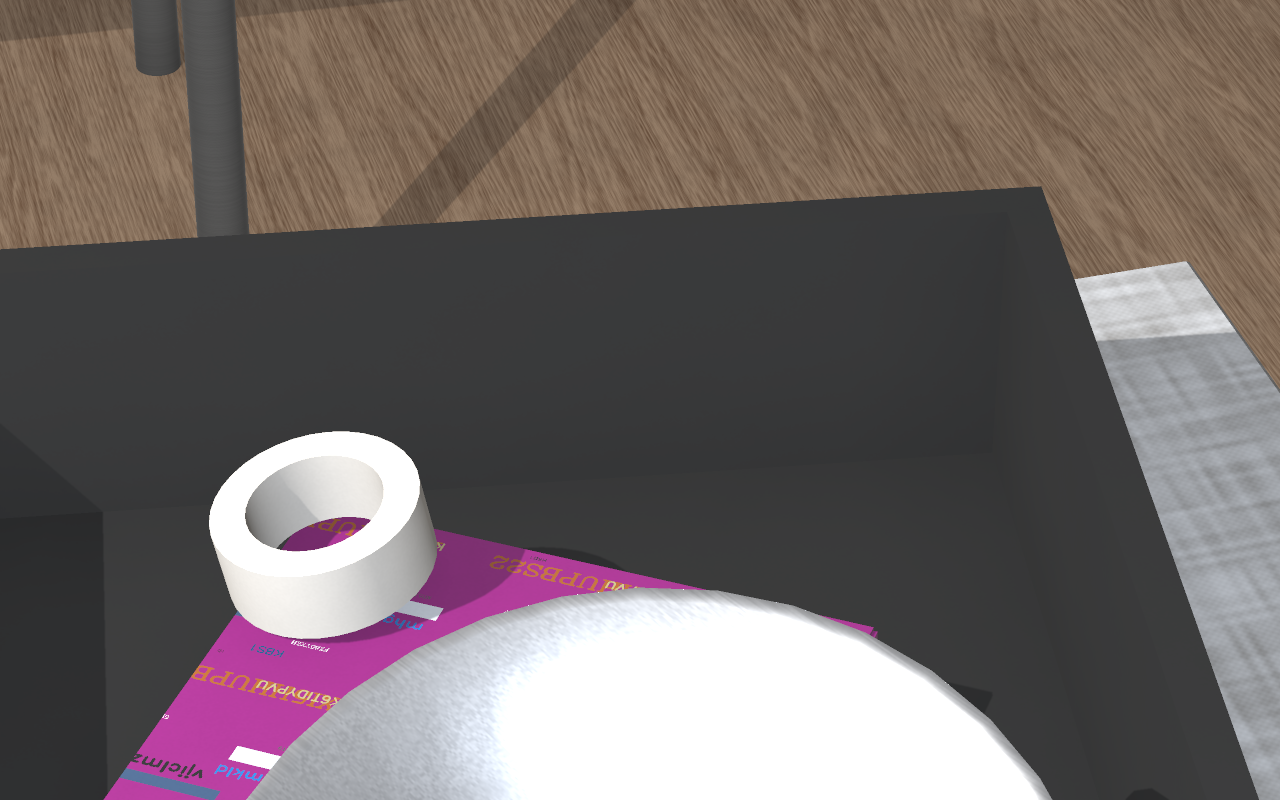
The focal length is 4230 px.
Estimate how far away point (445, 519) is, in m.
1.039
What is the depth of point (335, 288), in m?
1.011
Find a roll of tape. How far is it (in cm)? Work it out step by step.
Position in the image: (337, 571)
Opposite edges: (220, 563), (426, 506)
Size in the image = √((426 - 220)² + (563 - 506)²) = 214 px
True size ≈ 4.7 cm
Depth = focal length · true size / size in the image = 4230 · 4.7 / 214 = 92.9 cm
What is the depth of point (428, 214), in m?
2.503
